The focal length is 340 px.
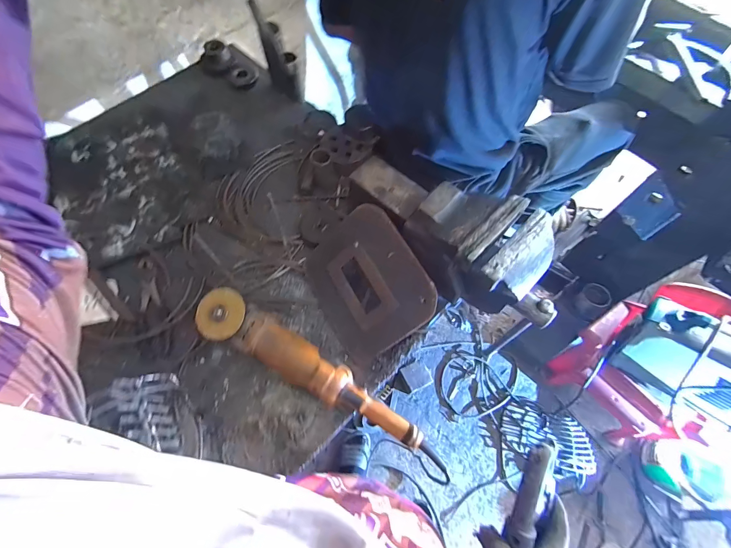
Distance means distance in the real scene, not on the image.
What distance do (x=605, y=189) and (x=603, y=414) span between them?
0.83 meters

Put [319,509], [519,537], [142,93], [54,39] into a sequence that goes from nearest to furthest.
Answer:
[319,509]
[519,537]
[54,39]
[142,93]

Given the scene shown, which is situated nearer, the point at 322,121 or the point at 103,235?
the point at 103,235

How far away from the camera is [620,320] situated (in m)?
1.15

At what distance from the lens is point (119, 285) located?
0.62 meters

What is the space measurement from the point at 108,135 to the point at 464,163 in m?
0.78

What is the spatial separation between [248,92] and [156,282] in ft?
1.67

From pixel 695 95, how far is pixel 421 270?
700 millimetres

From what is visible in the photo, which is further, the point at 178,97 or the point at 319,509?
the point at 178,97

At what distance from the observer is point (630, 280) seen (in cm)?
106.0

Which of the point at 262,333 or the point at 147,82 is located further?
the point at 147,82

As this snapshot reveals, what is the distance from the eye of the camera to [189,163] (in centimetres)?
73.4

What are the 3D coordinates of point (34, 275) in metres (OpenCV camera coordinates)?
(-0.190, 0.001, 0.193)

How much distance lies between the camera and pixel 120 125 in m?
0.77

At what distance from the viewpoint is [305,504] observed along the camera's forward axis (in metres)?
0.20

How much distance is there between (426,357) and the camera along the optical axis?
140.6 centimetres

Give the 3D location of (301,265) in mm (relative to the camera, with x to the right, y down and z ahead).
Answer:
(-117, -16, 623)

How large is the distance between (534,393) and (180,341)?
129.6cm

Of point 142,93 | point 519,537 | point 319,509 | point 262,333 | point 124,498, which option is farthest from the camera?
point 142,93

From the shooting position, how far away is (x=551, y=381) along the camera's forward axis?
1.35m

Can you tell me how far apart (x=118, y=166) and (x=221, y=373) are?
515mm

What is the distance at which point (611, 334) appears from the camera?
1.14 m

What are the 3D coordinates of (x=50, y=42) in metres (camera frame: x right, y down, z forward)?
(-0.652, -0.478, 0.697)
